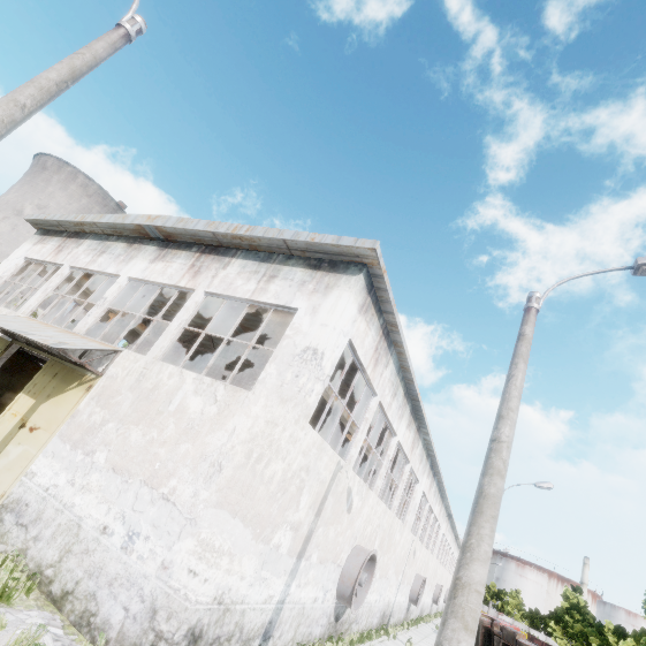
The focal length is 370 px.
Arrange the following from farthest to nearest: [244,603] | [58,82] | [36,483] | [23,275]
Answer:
1. [23,275]
2. [36,483]
3. [244,603]
4. [58,82]

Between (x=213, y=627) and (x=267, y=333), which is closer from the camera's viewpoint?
(x=213, y=627)

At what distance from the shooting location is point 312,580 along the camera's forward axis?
10969mm

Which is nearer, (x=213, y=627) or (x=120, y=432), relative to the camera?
(x=213, y=627)

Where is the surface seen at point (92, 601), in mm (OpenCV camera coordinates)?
(-4492, 5467, 7231)

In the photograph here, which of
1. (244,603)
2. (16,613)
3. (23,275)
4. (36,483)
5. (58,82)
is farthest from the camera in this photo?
(23,275)

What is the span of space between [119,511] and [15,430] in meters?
5.30

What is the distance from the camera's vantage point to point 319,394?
30.6 ft

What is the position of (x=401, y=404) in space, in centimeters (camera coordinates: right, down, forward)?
(342, 357, 1573)

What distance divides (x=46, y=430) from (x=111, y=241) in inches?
344

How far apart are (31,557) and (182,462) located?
12.5ft

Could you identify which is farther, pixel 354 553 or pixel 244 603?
pixel 354 553

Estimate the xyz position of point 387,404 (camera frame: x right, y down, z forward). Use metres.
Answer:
(2.53, 3.20, 14.13)

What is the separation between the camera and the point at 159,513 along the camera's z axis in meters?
7.89

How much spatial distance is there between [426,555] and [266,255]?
30.2m

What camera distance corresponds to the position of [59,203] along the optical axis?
80.9 meters

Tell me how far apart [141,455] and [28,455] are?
3.81 metres

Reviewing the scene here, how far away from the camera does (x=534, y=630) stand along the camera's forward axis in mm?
68780

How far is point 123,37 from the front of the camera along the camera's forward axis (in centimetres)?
616

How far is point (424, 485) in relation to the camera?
23.6 meters

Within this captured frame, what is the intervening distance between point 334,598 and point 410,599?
1798 centimetres

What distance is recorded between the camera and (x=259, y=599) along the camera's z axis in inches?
337

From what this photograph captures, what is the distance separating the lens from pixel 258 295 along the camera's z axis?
36.3ft
